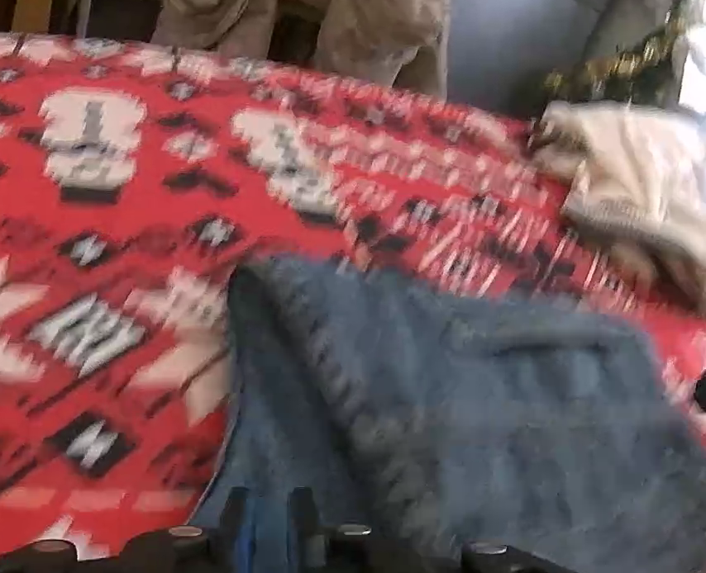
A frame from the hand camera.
- Depth reading at the spot at <515, 161> in centimetres? A rough figure will do.
- 56 cm
- distance from camera to the spot at <121, 21> in centimetres? A rough figure will do.
- 166 cm
- Distance of the spot at <135, 505> from the lens in centimetres? A rough figure will do.
- 18 cm
- Give the depth of the spot at <446, 133> relative to the camera. Measure in centimetres. A rough figure will do.
- 55 cm
- Say the depth of the spot at <573, 257>. Measure in centimetres. A rough figure will do.
- 45 cm
- How much further from the camera does the spot at <279, 170> appear to be than the spot at <131, 341> in centimetres? A rough figure will do.
- 15 cm
